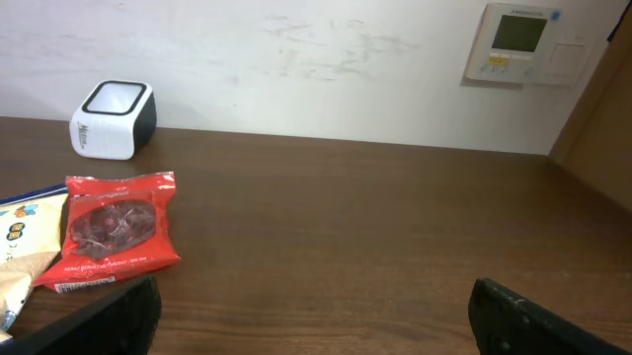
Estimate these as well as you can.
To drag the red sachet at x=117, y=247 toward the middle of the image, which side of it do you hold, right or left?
Right
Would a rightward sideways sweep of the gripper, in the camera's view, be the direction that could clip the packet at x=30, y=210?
No
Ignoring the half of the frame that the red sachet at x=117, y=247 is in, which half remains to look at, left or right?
Right
